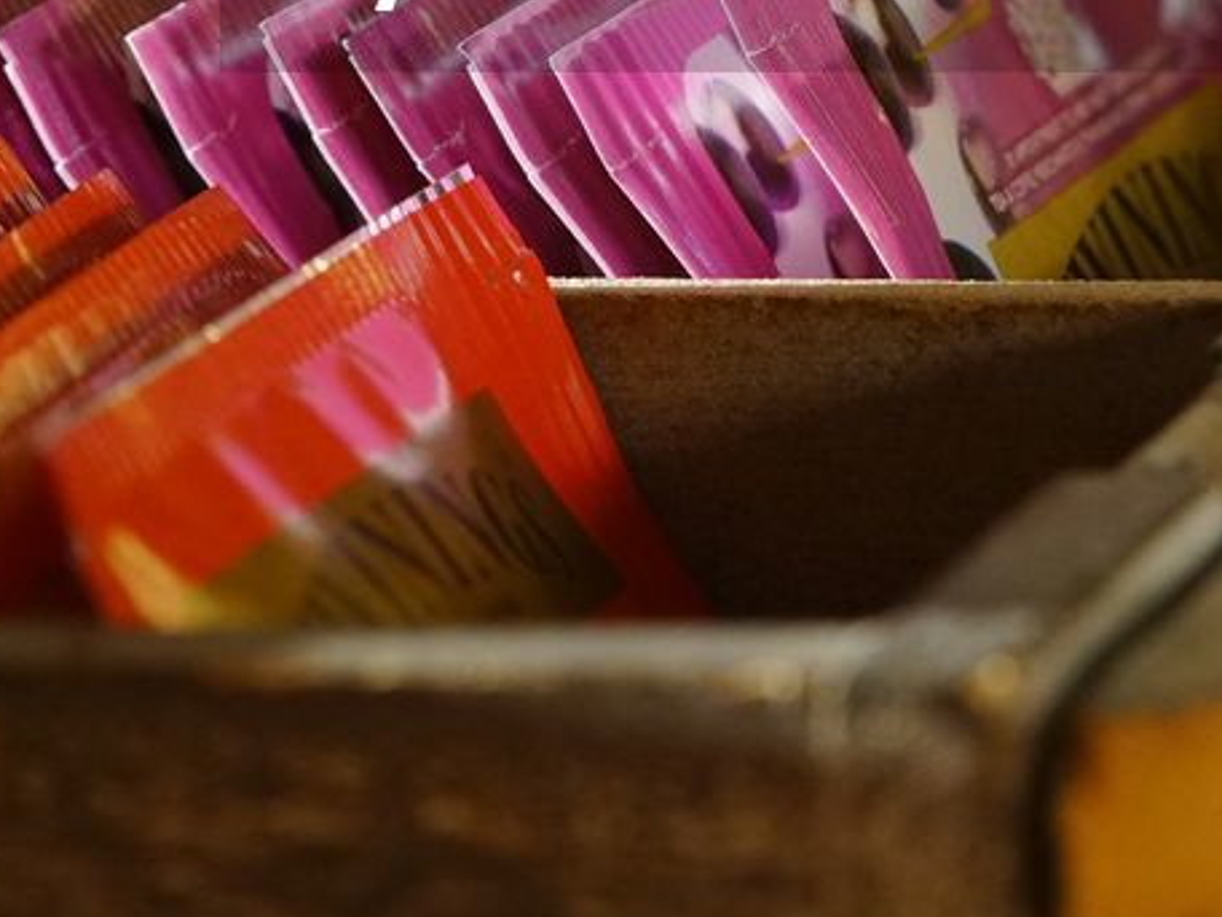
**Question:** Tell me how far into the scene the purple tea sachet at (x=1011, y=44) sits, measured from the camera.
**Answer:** Somewhere near 73.1 centimetres.

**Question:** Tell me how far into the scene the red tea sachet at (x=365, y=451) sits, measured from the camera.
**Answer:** Somewhere near 63.9 centimetres.

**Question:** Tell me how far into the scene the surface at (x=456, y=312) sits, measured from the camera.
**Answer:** Somewhere near 64.9 centimetres.

